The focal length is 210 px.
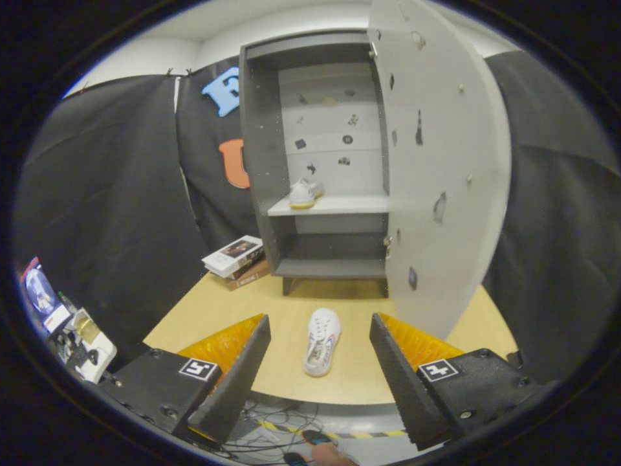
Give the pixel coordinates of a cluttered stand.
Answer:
(72, 336)

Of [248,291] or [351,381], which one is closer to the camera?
[351,381]

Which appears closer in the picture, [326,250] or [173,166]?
[326,250]

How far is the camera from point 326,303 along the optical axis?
0.611 m

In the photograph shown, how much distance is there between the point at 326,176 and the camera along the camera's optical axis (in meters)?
0.744

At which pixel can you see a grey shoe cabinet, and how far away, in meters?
(266, 162), 0.573 meters

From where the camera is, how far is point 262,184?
55.1 centimetres

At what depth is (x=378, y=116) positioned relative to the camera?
0.608m

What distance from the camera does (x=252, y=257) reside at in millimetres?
784

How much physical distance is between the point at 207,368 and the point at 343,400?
0.407 metres

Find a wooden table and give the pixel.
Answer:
(220, 311)

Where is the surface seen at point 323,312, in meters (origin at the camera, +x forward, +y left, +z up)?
(0.500, -0.032, -0.231)

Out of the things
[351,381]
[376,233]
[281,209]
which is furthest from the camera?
[376,233]

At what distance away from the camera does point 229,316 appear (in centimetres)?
58.3

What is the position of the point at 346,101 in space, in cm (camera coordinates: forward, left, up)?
(60.7, -12.1, 53.4)

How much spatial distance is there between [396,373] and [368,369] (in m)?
0.401

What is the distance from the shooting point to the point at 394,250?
1.507 feet

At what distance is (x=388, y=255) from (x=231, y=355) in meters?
0.486

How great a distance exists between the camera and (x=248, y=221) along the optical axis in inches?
44.96

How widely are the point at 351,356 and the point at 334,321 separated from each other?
0.366 ft
